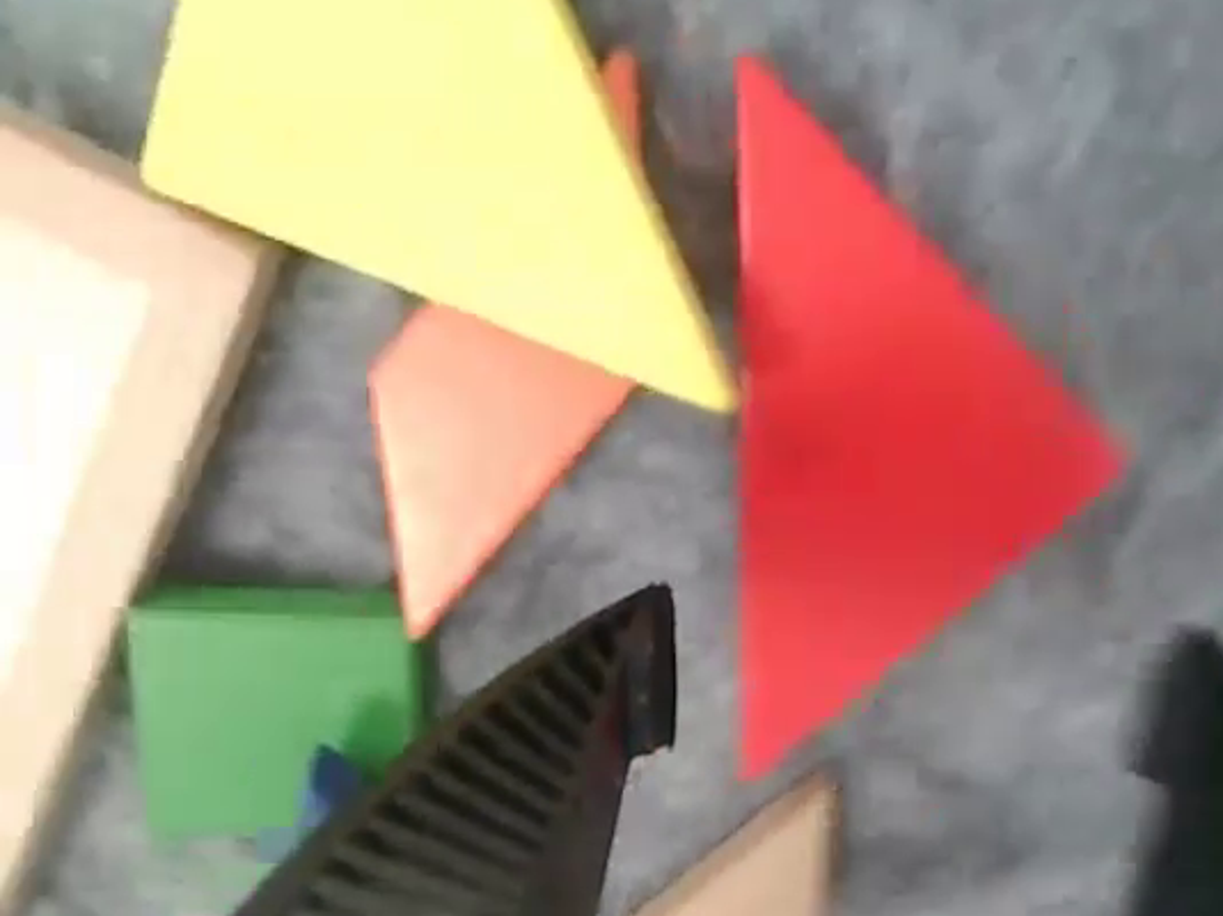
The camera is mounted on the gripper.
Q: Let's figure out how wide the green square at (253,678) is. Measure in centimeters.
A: Around 3.7 cm across.
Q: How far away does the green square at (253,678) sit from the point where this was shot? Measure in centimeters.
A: 13.6 cm.
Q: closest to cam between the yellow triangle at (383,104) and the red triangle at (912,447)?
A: Looks like the yellow triangle.
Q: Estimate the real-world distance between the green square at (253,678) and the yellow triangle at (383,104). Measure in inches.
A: The distance is about 3.0 in.
